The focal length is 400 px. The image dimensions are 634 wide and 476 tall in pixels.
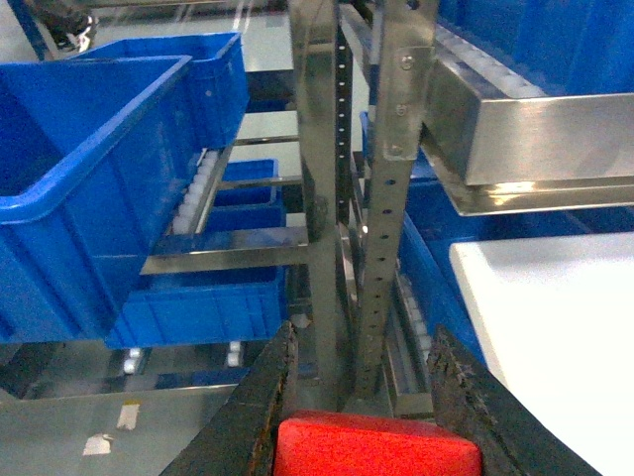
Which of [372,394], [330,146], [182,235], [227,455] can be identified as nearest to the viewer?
[227,455]

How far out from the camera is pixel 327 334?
709mm

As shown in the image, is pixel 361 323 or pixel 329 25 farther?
pixel 361 323

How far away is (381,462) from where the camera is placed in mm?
66

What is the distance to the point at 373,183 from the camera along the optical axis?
0.51 meters

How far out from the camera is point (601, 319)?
373mm

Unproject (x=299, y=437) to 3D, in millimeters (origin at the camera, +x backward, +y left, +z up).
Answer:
(-71, 5, -35)

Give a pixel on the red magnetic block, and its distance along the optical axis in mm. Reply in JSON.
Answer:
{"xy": [375, 448], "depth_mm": 66}

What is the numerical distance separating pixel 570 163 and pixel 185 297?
0.70m

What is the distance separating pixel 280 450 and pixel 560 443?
4.8 centimetres

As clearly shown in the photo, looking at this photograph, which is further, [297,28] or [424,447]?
[297,28]

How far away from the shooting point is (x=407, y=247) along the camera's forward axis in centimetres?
82.1

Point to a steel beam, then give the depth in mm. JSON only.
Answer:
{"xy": [524, 129], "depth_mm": 300}

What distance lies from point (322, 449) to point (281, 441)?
12 mm

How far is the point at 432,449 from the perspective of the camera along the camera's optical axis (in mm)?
70

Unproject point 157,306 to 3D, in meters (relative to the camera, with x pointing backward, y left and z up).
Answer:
(-0.816, 0.348, -0.125)

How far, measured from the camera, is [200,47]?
1.03 meters

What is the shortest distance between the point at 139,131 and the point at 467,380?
495 millimetres

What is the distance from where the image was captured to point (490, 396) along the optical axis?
0.07m

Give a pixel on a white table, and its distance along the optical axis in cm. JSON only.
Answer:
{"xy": [545, 327], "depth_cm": 36.7}
